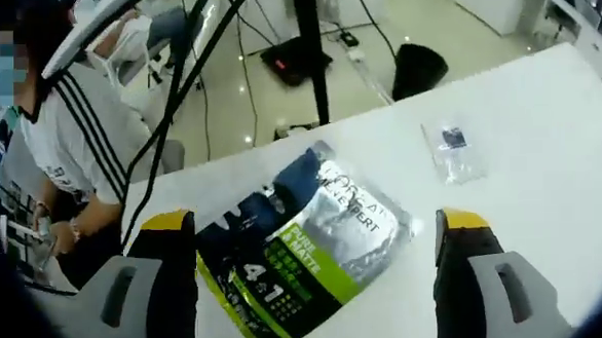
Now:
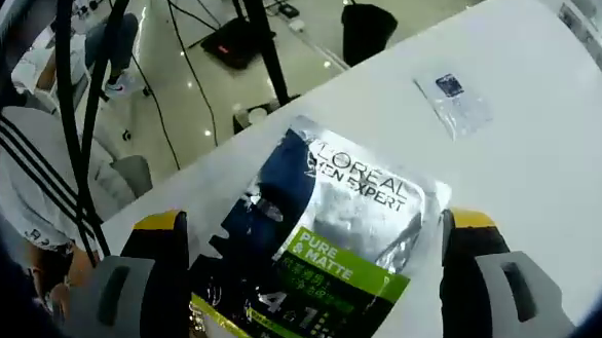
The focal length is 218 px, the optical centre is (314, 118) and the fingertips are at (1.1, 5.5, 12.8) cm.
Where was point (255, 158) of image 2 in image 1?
[276, 164]
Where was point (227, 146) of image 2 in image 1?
[255, 151]
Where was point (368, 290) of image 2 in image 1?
[327, 287]
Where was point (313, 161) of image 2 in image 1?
[319, 177]
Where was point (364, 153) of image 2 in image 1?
[361, 180]
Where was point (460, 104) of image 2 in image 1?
[458, 156]
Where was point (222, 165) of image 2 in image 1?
[246, 165]
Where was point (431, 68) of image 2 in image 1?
[446, 119]
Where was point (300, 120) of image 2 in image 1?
[319, 144]
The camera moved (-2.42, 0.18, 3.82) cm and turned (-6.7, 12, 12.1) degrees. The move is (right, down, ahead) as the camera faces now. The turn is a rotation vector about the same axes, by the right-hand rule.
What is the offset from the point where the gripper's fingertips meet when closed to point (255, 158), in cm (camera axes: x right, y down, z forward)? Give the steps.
In image 1: (276, 164)
Lens distortion: small
Without the rotation = (276, 164) rotated by (6.7, -12, -12.1) degrees = (237, 152)
Disparity in x = 237 - 255 = -18 px
Pixels from centre = 237 - 314 = -77 px
Depth = (focal length * move right - pixels from centre * move ahead) / disparity = (218 * (-2.42) - (-77) * 3.82) / (-18) = (-527.56 - (-294.14)) / (-18) = -233.42 / (-18) = 13.0 cm
Right of the camera: about -3.7 cm
Down from the camera: about 2.5 cm
Offset = (right, down, depth) - fingertips = (-3.7, 2.5, 13.0) - (1.1, 5.5, 12.8) = (-4.8, -3.0, 0.2) cm
Between the fingers? no
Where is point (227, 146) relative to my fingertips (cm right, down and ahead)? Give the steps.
In image 1: (255, 151)
Lens distortion: too large to triangulate
Estimated depth: about 14.7 cm
Right of the camera: about -6.2 cm
Down from the camera: about 2.0 cm
Offset = (right, down, depth) - fingertips = (-6.2, 2.0, 14.7) - (1.1, 5.5, 12.8) = (-7.3, -3.5, 1.9) cm
Between the fingers? no
